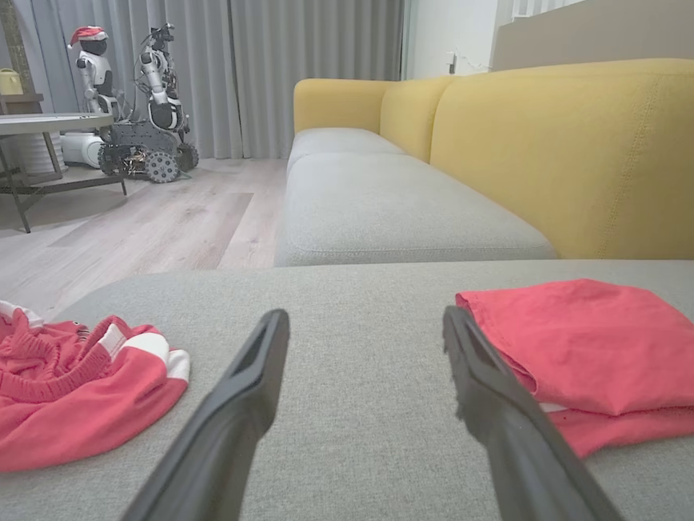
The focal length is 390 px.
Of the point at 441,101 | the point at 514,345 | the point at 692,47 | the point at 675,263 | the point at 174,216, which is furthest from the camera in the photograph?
the point at 174,216

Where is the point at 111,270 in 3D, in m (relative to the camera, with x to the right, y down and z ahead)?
(-0.834, 0.035, 1.409)

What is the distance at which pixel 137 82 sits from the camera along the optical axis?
2.71 metres

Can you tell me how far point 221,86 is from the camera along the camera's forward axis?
351.9cm

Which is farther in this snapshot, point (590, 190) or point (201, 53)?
point (201, 53)

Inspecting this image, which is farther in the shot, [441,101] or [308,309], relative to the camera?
[441,101]

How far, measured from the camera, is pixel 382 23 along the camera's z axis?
3.47 m

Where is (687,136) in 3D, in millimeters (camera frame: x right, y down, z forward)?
(579, -213, 639)

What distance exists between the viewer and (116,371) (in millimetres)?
295

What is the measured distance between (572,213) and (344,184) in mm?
551

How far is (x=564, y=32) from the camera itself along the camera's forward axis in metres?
1.32

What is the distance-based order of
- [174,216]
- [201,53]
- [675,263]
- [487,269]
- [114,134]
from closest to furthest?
[487,269] → [675,263] → [174,216] → [114,134] → [201,53]

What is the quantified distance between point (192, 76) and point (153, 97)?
38.00 inches

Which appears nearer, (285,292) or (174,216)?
(285,292)

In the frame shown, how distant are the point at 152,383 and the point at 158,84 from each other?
2846mm

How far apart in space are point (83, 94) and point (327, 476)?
4.02 meters

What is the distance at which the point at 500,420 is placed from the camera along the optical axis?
7.3 centimetres

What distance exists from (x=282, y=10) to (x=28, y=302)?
3.13m

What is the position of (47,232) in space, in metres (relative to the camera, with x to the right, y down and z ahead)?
(-1.328, -0.123, 1.765)

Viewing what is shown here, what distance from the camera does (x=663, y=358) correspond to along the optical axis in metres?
0.28

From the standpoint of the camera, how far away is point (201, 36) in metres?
3.37

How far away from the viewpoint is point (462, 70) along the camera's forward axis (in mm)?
2168

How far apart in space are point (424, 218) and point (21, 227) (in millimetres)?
1932
